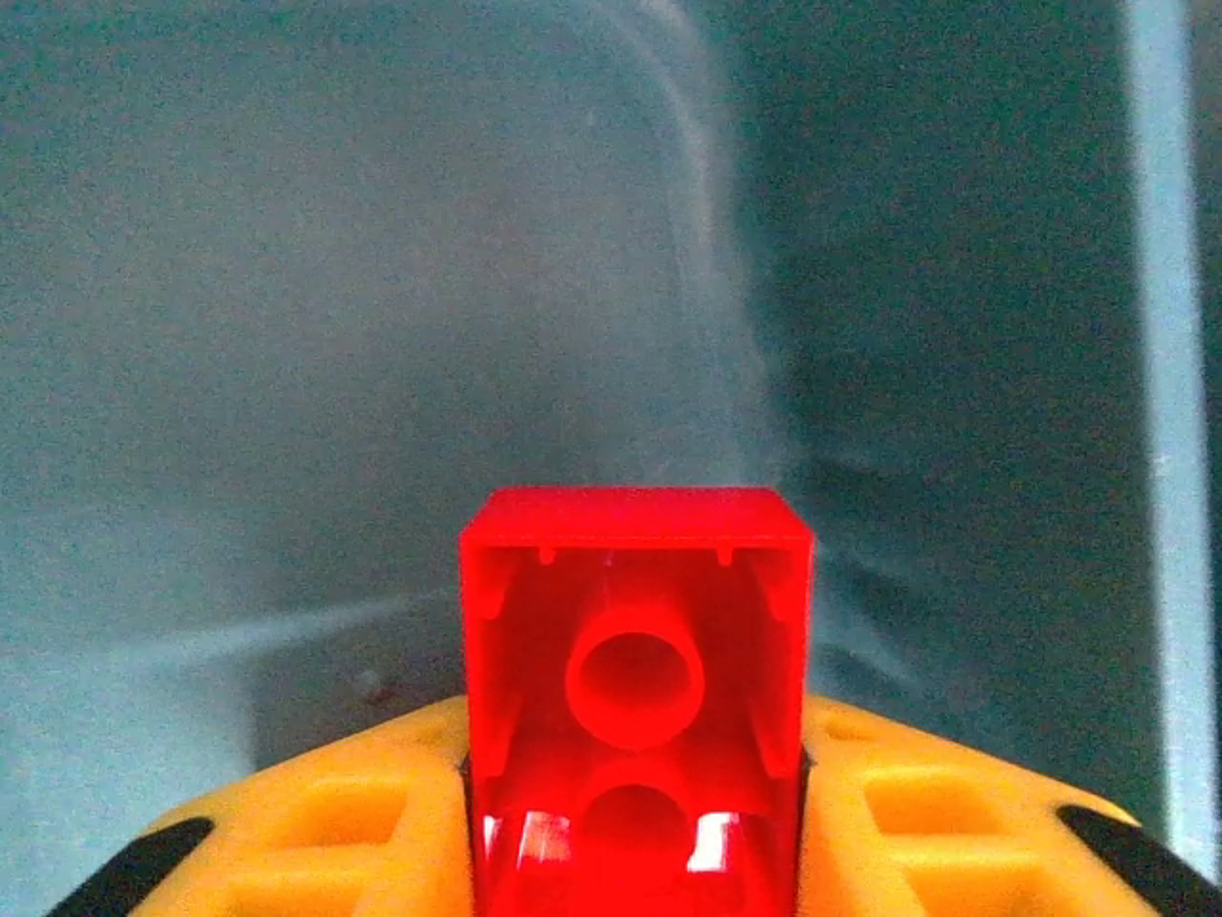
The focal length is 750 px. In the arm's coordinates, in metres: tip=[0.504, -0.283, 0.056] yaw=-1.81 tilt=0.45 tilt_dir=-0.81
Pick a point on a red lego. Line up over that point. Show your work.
Red lego: pixel (634, 660)
Where the gripper would land: (631, 732)
Offset right in the image ~ -0.004 m
Offset up in the image ~ 0.017 m
Image right, in the arm's axes = (cos(yaw), sin(yaw)) = (cos(-1.81), sin(-1.81)) = (-0.237, -0.972)
Image up, in the arm's axes = (-sin(yaw), cos(yaw)) = (0.972, -0.237)
Move = offset right * image right + offset up * image up = -0.004 * (-0.237, -0.972) + 0.017 * (0.972, -0.237) = (0.017, 0.000) m
New position = tip + move = (0.504, -0.283) + (0.017, 0.000) = (0.521, -0.283) m
Distance to move = sqrt(0.017**2 + 0.000**2) = 0.017 m
Lined up to begin with (within 0.02 m)? 0.017 < 0.02, so yes
